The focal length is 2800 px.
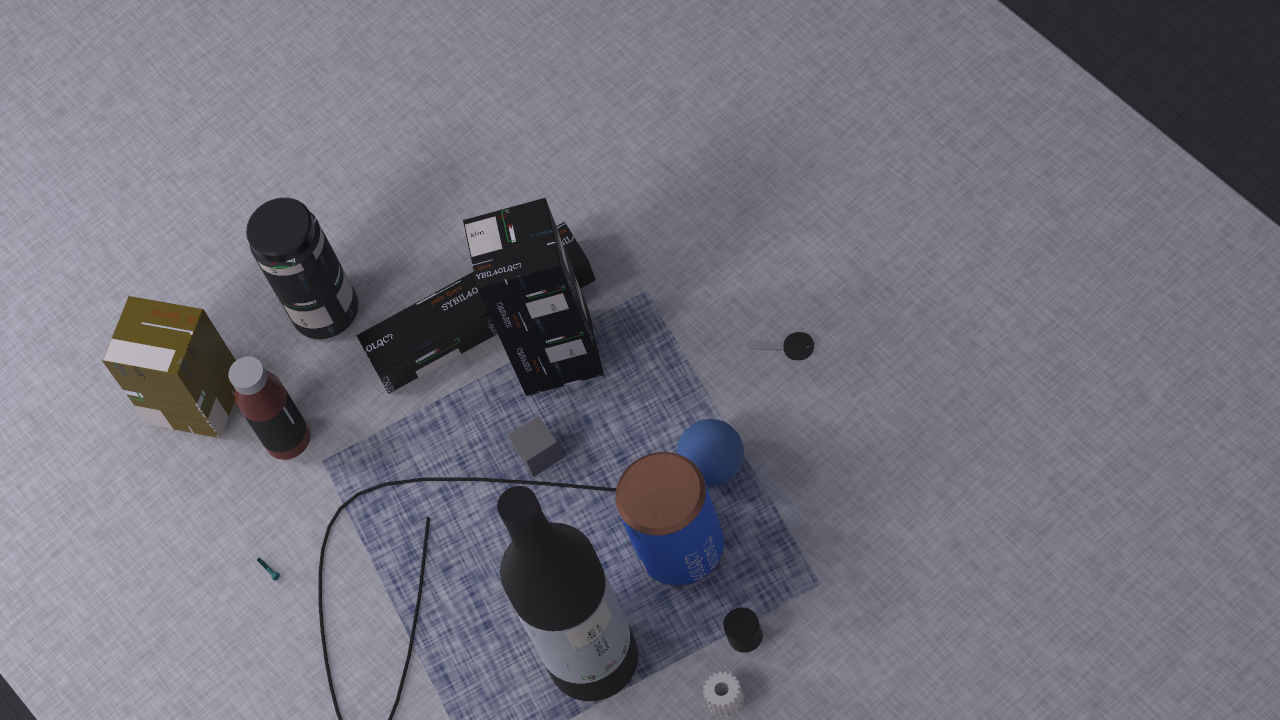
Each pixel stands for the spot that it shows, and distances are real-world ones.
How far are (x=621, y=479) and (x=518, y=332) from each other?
16.9 cm

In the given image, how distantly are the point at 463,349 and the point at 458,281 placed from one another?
2.37 inches

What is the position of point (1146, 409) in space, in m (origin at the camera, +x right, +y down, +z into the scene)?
(0.422, 0.041, 2.333)

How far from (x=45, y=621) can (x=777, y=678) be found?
2.105ft

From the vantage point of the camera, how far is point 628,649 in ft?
7.44

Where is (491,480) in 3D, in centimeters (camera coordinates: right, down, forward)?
(-12.7, 10.3, 240.4)

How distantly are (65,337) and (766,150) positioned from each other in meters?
0.66

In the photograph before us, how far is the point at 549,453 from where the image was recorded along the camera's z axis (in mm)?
2386

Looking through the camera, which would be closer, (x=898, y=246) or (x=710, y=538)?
(x=710, y=538)

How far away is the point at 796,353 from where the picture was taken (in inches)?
94.93

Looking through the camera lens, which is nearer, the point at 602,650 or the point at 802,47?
the point at 602,650

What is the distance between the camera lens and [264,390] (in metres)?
2.36

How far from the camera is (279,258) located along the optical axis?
2.38 metres

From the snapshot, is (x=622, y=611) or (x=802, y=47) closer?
(x=622, y=611)

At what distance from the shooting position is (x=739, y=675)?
7.493ft

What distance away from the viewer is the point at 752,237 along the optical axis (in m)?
2.48

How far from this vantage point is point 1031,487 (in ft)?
7.60
